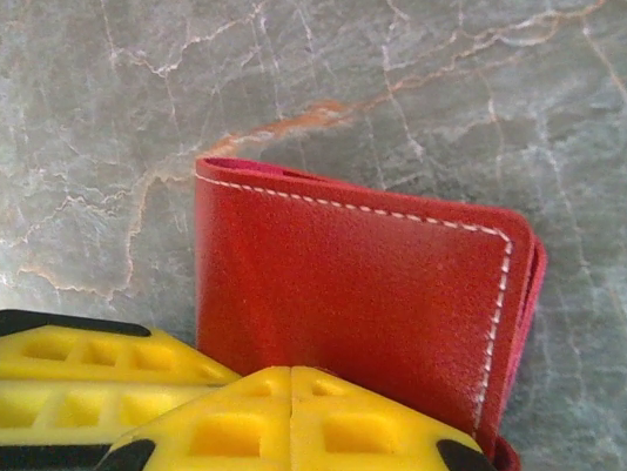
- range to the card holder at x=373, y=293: 9 cm
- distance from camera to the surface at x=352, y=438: 7 cm
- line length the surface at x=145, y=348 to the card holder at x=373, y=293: 6 cm
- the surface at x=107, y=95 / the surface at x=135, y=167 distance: 3 cm
